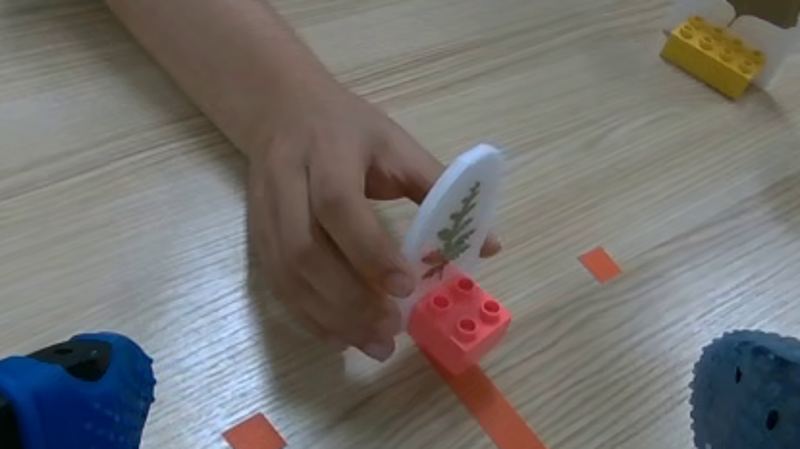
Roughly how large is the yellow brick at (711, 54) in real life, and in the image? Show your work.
True span ≈ 6.4 cm
Edge pixels: (674, 32), (753, 79)
Span in pixels = sqrt((753 - 674)^2 + (79 - 32)^2) = 92 px
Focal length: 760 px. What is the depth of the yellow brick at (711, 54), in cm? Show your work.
Depth = focal length * true span / span in pixels = 760 * 6.4 / 92 = 52.9 cm
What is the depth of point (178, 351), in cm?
33.8
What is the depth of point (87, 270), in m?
0.35
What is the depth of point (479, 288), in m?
0.35
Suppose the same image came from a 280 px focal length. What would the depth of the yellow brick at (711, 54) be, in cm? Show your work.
Depth = focal length * true span / span in pixels = 280 * 6.4 / 92 = 19.5 cm
